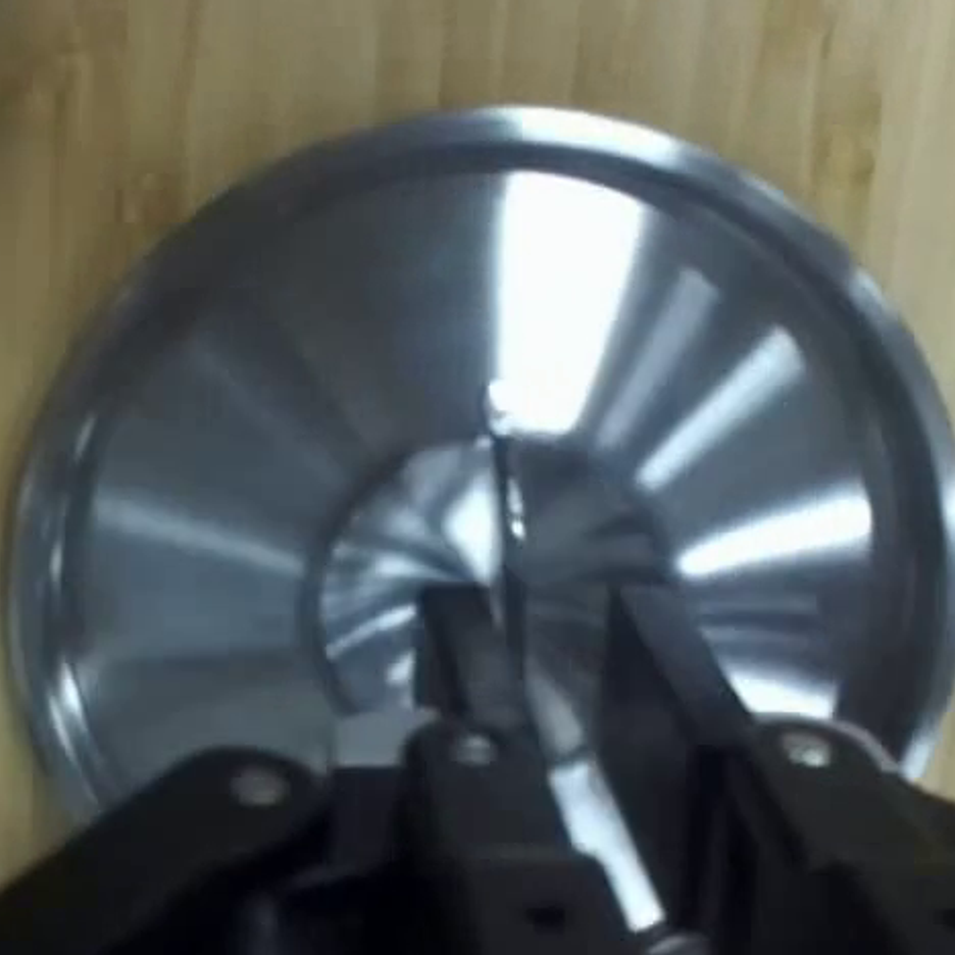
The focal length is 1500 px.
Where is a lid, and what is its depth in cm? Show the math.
Location: (507, 360)
Endpoints: (23, 473), (948, 428)
Size in the image = √((948 − 23)² + (473 − 428)²) = 926 px
Physical size ≈ 11.3 cm
Distance from the camera = focal length × physical size ÷ size in the image = 1500 × 11.3 ÷ 926 = 18.3 cm
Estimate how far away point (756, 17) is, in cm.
17.8
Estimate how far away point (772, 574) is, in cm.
18.5
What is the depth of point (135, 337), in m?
0.177
